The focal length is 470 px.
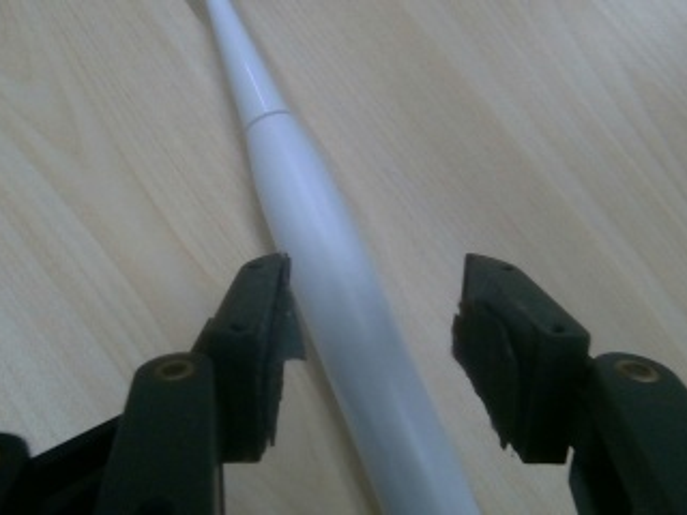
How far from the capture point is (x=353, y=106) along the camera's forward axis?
168 mm

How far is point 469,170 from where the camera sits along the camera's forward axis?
0.564ft

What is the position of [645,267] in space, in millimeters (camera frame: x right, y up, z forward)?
(114, -4, 178)

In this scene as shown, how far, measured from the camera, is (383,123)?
169 mm

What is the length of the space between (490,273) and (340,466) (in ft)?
0.30

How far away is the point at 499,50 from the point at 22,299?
0.19 meters

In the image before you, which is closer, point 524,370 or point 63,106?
point 524,370

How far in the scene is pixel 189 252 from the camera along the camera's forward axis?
0.496 ft

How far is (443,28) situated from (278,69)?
0.07m

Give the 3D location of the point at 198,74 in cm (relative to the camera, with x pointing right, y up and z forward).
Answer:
(-5.0, 6.4, 16.1)

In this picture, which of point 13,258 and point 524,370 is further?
point 13,258

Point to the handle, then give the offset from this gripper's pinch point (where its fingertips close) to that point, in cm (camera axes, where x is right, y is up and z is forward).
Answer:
[308, 202], offset (-1.7, 2.3, 2.6)

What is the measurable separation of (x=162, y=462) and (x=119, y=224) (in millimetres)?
116

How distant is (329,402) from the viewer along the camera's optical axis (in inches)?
5.89

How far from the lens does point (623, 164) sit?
183mm

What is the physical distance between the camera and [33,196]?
0.15 m

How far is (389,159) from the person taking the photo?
16.7 cm

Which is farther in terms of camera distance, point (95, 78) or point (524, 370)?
point (95, 78)
